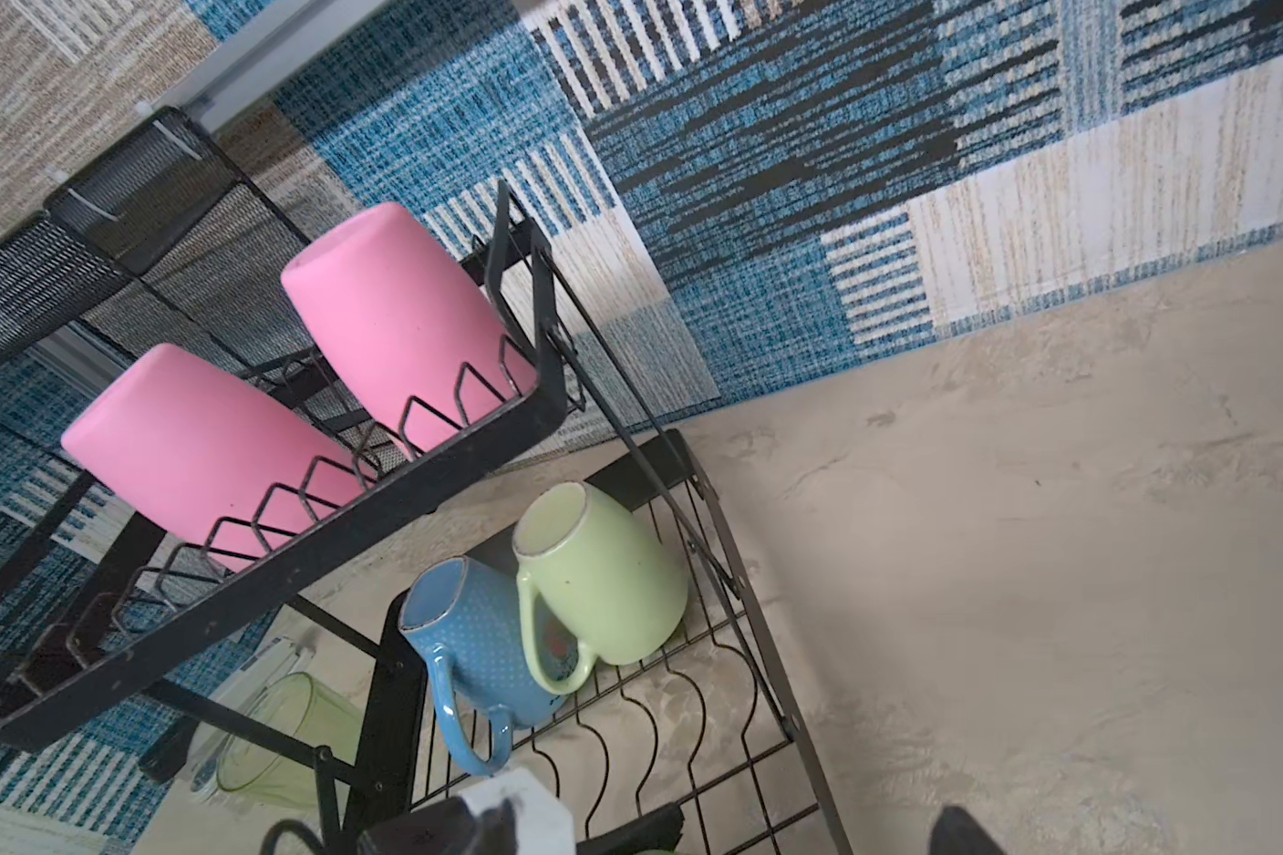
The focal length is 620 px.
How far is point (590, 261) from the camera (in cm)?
54.6
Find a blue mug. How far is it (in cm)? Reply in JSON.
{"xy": [461, 607], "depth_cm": 37.5}
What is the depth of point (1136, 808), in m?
0.279
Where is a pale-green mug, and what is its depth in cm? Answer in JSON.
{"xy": [595, 561], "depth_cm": 37.3}
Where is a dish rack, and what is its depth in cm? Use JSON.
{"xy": [680, 728], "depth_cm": 39.2}
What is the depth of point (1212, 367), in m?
0.400
